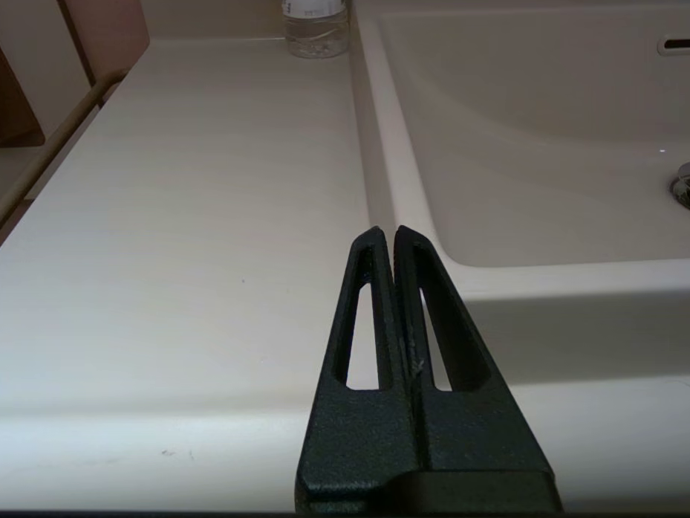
Behind the spot at <482, 235>, at a greater camera distance, sits the spot at <169, 101>, by 9 cm.
Behind the spot at <180, 462>, at a greater camera distance, sits the spot at <376, 131>, by 8 cm.
Behind the spot at <675, 276>, at a greater camera distance, sits the spot at <353, 29>, by 29 cm.
The spot at <676, 415> appears at a camera distance of 19 cm.
